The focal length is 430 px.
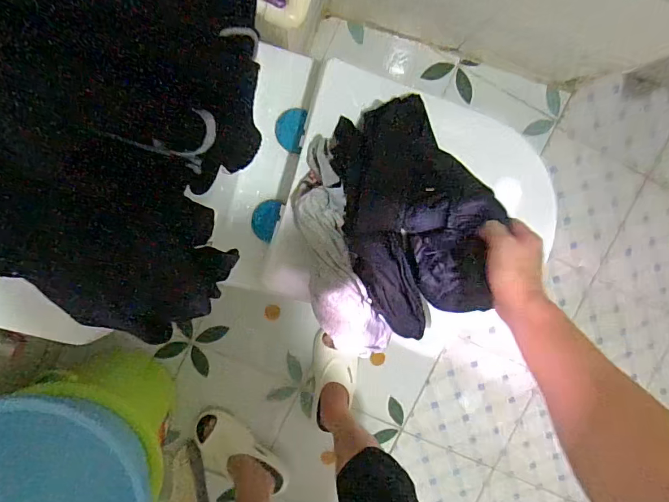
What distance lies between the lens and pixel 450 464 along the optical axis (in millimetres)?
1173

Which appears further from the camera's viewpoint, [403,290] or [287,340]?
[287,340]

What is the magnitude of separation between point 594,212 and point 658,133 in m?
0.24

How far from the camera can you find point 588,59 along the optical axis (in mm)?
948

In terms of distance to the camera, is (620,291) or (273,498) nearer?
(273,498)

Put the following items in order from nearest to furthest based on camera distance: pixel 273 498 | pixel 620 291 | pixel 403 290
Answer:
1. pixel 403 290
2. pixel 273 498
3. pixel 620 291

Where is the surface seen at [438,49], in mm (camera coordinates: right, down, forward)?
(249, -480, 1018)

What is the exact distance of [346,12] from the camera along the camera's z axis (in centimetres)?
95.9

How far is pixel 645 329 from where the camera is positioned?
1183 mm

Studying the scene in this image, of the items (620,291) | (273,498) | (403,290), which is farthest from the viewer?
(620,291)

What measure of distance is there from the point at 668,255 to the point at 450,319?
0.62m

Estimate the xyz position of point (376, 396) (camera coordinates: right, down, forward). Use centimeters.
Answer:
(11.0, 38.5, 113.5)

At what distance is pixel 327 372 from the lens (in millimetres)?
1044

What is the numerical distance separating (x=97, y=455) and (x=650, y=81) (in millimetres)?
1424

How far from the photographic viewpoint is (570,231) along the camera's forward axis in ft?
3.71

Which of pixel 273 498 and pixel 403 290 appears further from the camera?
pixel 273 498

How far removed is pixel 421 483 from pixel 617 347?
0.64 metres

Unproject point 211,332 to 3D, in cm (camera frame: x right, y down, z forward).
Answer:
(-31.0, 20.6, 107.6)

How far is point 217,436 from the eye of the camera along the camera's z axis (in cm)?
107.9

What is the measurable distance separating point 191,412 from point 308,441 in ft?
1.00

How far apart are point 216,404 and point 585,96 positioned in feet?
4.02

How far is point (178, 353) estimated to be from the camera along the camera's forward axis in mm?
1060

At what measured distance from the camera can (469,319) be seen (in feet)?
3.66
